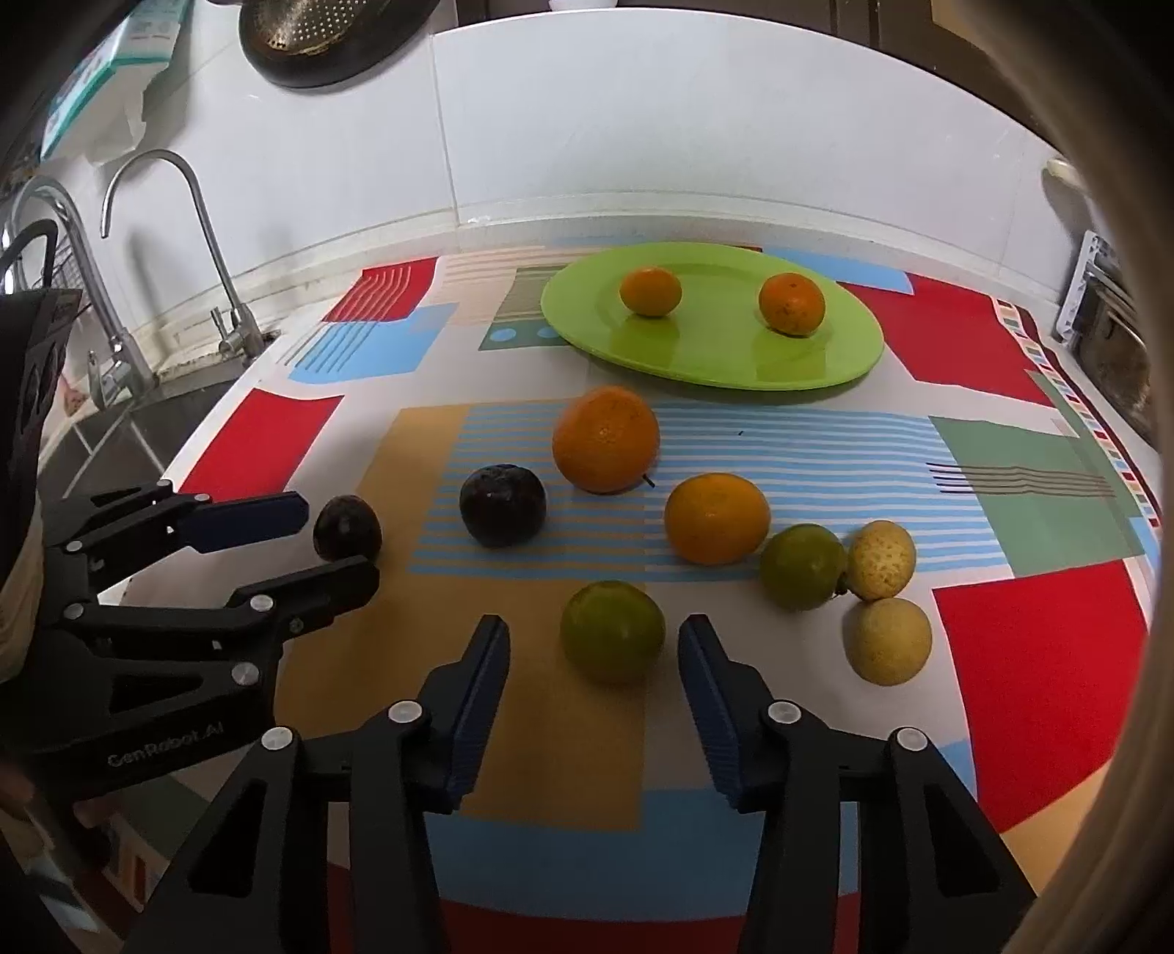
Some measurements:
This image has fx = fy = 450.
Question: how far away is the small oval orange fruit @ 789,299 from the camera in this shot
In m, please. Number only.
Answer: 0.227

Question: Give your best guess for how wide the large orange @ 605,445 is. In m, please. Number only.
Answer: 0.039

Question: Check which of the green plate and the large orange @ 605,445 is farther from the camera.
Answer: green plate

